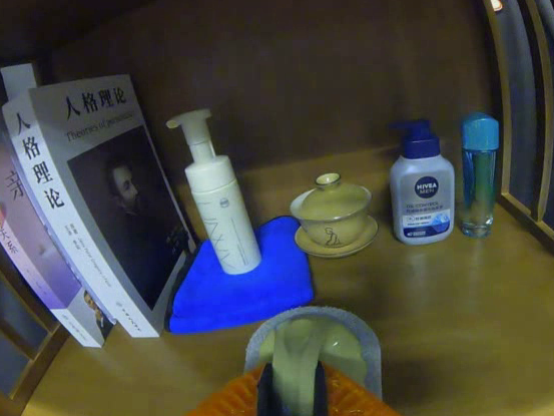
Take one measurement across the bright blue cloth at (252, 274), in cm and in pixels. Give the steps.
Physical size ≈ 13.6 cm
Edges: (172, 302), (307, 256)
Size in the image = √((307 - 172)² + (302 - 256)²) = 143 px
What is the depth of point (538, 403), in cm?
13.9
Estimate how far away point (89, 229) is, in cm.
21.2
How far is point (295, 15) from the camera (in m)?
0.26
